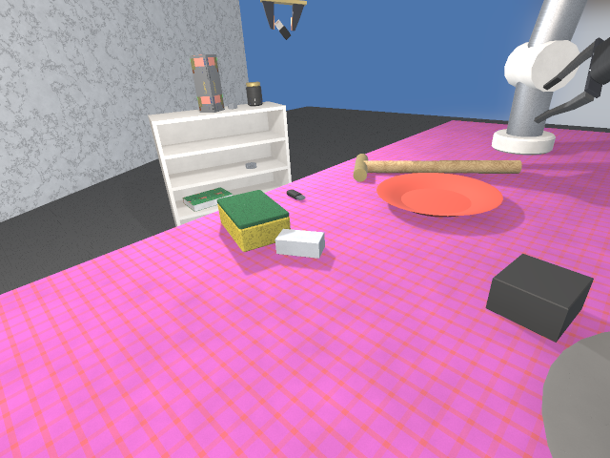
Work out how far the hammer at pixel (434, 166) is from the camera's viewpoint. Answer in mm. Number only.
675
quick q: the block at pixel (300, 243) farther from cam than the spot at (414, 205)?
no
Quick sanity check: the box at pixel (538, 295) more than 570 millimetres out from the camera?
no
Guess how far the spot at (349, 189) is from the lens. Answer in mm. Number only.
637
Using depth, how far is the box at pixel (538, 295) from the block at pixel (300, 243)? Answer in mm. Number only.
247
